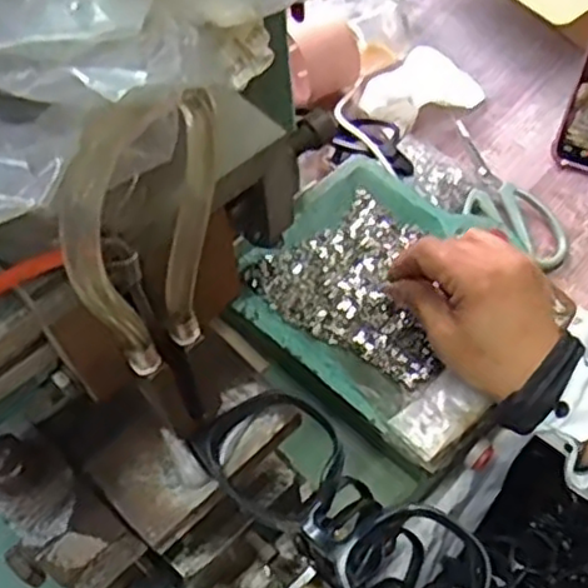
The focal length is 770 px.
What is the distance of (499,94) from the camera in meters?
0.683

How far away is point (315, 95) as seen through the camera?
65.7 cm

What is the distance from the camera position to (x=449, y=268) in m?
0.418

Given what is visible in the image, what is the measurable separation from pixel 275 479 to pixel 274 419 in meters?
0.063

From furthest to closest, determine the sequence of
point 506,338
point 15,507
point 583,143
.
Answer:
point 583,143
point 506,338
point 15,507

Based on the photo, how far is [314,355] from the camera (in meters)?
0.463

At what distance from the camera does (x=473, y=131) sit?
2.181 ft

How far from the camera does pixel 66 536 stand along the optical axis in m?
0.290

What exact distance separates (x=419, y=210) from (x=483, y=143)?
173 millimetres

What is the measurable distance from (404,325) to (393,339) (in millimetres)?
11

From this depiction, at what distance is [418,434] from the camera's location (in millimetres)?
426

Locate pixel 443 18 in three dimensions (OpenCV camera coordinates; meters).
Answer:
(0.145, -0.262, 0.746)

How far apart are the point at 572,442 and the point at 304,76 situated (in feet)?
1.239

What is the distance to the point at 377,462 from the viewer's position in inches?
17.80

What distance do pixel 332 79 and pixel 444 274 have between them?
284 millimetres

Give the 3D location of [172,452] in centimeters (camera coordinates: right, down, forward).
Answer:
(-4.7, 6.3, 30.9)

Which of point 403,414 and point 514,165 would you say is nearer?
point 403,414

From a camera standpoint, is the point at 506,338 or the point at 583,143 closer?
the point at 506,338

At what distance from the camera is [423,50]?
693 millimetres

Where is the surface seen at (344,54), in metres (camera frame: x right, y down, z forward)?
(0.043, -0.190, 0.632)

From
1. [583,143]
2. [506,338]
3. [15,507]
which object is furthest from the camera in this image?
[583,143]

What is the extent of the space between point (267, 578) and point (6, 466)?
15.8 centimetres
